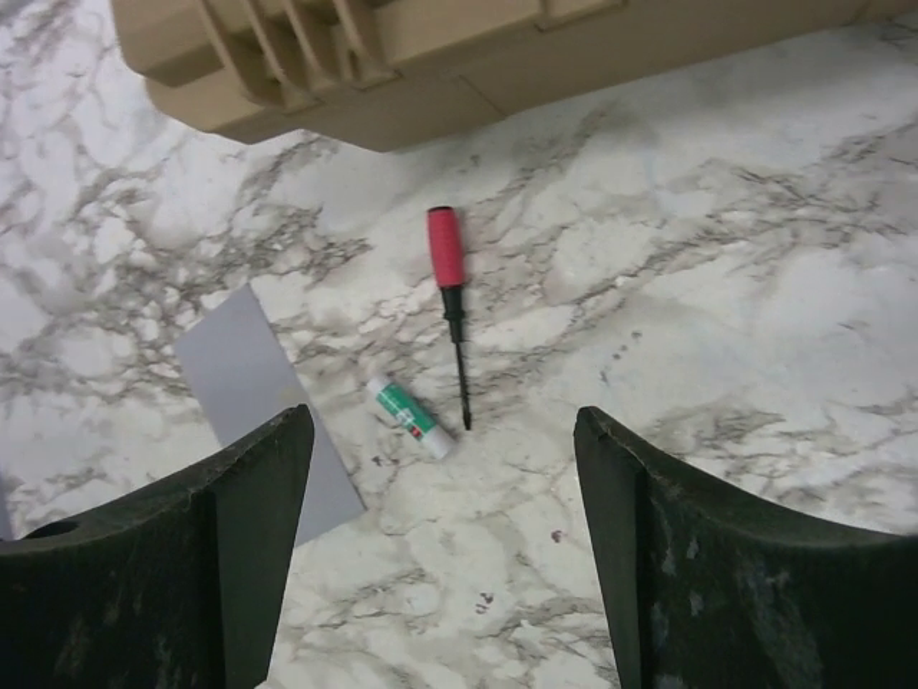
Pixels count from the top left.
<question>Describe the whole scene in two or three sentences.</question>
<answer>A white marble-patterned surface with grey-brown veins holds a red-handled screwdriver, a small white and green tube, and a flat grey rectangular piece. A tan plastic object with ridges runs along the top of the view. Two black gripper fingers reach in from the bottom.</answer>
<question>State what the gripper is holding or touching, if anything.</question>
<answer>The gripper isn't holding anything; its fingers are open.</answer>
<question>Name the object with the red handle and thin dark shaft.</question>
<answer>A screwdriver</answer>
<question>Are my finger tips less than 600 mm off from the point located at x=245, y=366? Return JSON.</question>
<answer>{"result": true}</answer>
